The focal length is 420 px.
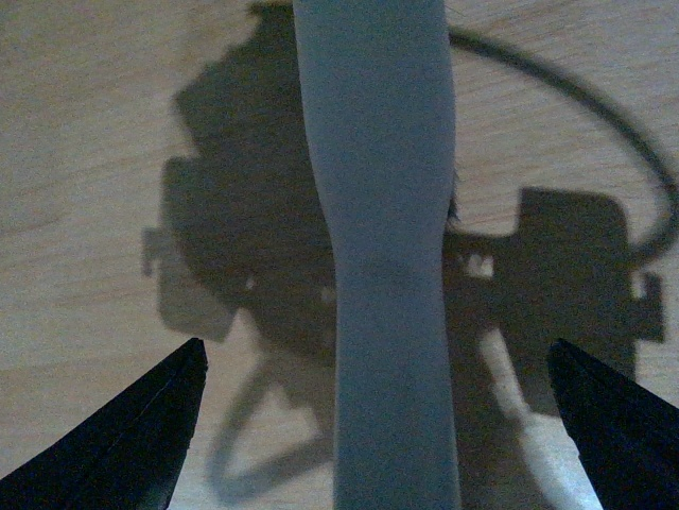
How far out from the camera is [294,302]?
0.158 meters

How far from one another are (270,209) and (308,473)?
99mm

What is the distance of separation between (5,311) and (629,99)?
0.887 feet

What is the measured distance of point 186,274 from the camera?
17.1 centimetres

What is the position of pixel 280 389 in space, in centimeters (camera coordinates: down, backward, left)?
(4.8, -15.8, 2.2)

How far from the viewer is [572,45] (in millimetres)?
134

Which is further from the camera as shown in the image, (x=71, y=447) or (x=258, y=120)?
(x=258, y=120)

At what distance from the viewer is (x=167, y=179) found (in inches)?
6.99

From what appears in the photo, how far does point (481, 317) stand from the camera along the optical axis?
0.453 ft

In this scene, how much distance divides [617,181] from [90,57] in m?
0.223

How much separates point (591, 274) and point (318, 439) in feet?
0.354

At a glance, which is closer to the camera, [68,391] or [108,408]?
[108,408]

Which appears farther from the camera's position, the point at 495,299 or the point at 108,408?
the point at 495,299

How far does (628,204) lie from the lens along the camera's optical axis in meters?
0.128

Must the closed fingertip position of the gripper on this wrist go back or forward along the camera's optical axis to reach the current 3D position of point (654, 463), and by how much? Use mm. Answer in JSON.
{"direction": "back", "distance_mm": 29}

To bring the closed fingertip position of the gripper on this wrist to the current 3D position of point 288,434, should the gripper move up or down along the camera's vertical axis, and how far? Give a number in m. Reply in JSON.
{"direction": "down", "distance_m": 0.042}

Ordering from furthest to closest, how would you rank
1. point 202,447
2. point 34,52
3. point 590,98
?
1. point 34,52
2. point 202,447
3. point 590,98

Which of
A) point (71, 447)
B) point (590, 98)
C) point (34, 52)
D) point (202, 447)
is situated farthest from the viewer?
point (34, 52)

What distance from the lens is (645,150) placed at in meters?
0.127

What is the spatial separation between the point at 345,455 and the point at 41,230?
18.4cm

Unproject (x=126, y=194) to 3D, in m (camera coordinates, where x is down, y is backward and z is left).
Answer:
(-0.028, -0.184, 0.093)

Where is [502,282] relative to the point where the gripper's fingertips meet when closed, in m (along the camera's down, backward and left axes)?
(-0.015, -0.037, -0.045)

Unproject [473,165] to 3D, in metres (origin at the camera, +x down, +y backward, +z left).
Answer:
(-0.032, -0.141, -0.045)

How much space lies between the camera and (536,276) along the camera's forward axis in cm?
13.5

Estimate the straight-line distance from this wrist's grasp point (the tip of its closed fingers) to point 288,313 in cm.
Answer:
6.4

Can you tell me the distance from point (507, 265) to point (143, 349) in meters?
0.146

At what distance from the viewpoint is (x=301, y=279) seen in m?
0.157
